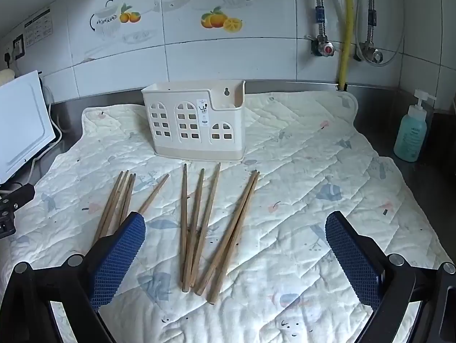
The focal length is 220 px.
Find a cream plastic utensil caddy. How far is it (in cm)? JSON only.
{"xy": [197, 119], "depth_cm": 39.2}
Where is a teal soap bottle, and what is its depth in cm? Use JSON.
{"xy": [412, 127], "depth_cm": 36.6}
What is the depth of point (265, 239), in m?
0.264
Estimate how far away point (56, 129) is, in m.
0.601
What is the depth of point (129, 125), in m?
0.574
